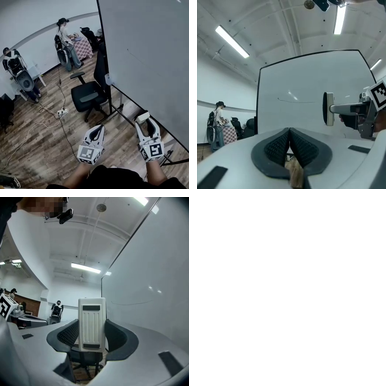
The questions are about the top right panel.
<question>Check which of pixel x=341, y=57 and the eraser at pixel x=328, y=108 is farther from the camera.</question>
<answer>Pixel x=341, y=57, it's more distant.</answer>
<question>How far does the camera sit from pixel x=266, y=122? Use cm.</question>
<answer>Roughly 56.2 cm from the viewpoint.</answer>
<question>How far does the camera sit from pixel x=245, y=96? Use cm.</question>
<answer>It's about 314.7 cm away.</answer>
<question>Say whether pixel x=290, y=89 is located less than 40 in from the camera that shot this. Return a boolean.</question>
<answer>true</answer>
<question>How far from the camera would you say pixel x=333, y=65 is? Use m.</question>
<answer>Approximately 0.549 m.</answer>
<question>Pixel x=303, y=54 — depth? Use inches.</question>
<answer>It's about 108.9 in away.</answer>
